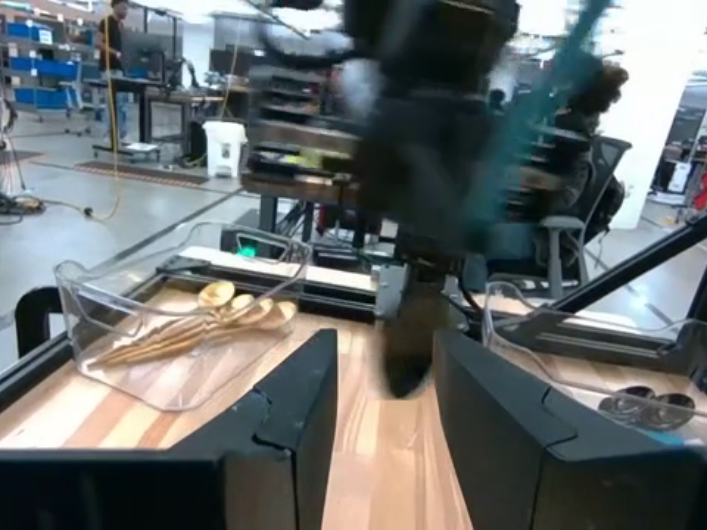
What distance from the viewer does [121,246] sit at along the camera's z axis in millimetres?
3116

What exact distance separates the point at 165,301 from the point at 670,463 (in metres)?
0.65

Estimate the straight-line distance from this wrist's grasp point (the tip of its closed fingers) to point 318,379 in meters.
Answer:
0.04

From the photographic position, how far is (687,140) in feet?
16.94

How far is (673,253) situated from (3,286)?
9.288ft

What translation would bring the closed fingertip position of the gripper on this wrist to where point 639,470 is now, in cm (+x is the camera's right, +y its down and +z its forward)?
(1.8, -0.1, -6.6)

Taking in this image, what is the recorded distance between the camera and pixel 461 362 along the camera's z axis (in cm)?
8.6

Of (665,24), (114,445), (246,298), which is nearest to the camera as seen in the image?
(114,445)

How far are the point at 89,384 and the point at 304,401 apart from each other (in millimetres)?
461

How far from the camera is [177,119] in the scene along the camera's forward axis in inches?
213.83

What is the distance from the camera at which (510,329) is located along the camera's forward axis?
641mm

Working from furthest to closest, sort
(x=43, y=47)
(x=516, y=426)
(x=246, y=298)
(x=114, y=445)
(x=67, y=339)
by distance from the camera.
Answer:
(x=43, y=47), (x=246, y=298), (x=67, y=339), (x=114, y=445), (x=516, y=426)

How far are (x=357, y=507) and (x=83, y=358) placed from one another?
0.31 meters

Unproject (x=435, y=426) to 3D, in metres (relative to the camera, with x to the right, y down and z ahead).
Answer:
(0.080, 0.158, 0.465)

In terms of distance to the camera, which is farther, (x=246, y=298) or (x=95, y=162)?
(x=95, y=162)

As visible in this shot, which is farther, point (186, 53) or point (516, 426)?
point (186, 53)

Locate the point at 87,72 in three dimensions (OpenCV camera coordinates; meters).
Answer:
(-2.938, -2.123, 5.188)

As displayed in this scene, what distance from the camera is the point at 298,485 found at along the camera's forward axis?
0.06m

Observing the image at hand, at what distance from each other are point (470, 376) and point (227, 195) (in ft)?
16.43

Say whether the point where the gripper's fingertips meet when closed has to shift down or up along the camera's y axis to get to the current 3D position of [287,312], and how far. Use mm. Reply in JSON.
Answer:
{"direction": "down", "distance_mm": 42}

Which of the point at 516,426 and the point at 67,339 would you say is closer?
the point at 516,426

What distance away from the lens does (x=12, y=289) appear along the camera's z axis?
2.36 m

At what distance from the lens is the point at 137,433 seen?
39.8 cm

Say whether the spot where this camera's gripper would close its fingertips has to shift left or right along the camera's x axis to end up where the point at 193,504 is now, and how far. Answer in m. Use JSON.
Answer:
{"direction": "left", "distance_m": 0.020}

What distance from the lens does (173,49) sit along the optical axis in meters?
4.99

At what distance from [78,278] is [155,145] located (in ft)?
17.70

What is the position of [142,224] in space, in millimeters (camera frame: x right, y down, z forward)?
(-1611, -308, 3598)
